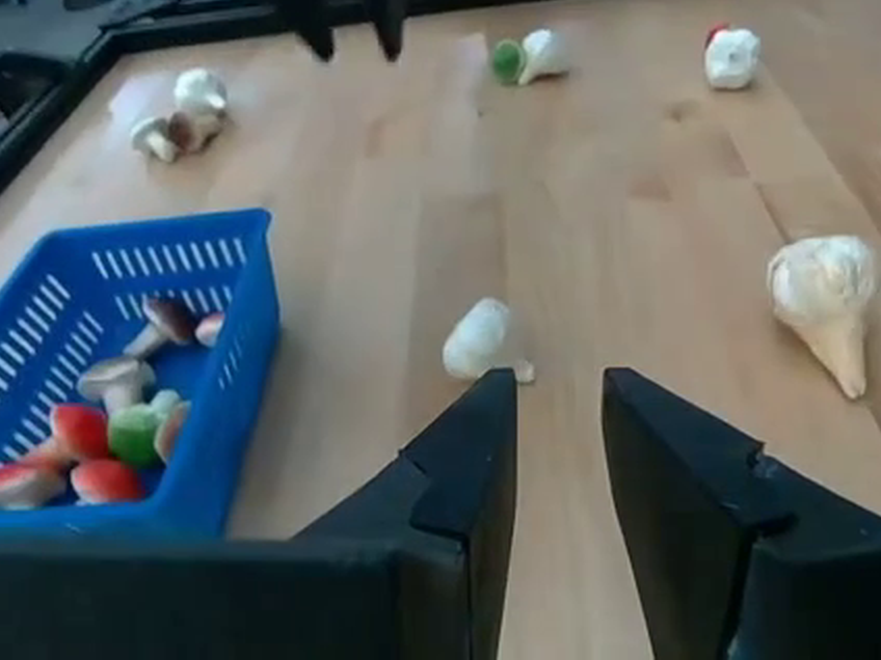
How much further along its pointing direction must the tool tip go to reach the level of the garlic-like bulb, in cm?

15.2

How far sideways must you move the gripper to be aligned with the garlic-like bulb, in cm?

11.6 right

